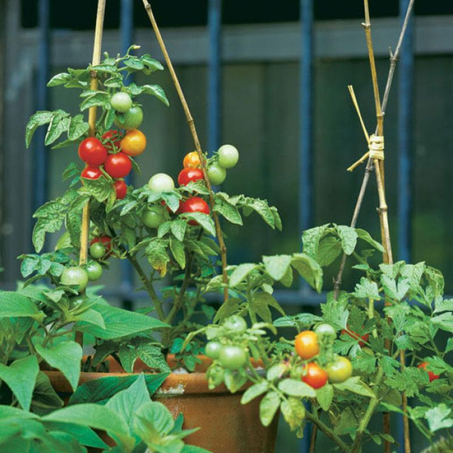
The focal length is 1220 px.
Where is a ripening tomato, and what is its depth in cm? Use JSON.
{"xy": [194, 207], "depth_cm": 121.1}
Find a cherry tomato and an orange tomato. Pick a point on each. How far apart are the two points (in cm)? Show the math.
Cherry tomato: pixel (92, 152), depth ≈ 120.9 cm
Orange tomato: pixel (133, 143), depth ≈ 122.5 cm
Gap across the image ≈ 4.0 cm
Depth gap = 122.5 - 120.9 = 1.6 cm
Straight-line distance = √(gap across the image² + depth gap²) = √(4.0² + 1.6²) = 4.3 cm
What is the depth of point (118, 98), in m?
1.19
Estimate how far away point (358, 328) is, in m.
1.21
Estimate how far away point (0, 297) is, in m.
1.14
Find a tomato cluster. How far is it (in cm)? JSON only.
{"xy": [115, 146], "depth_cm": 123.4}
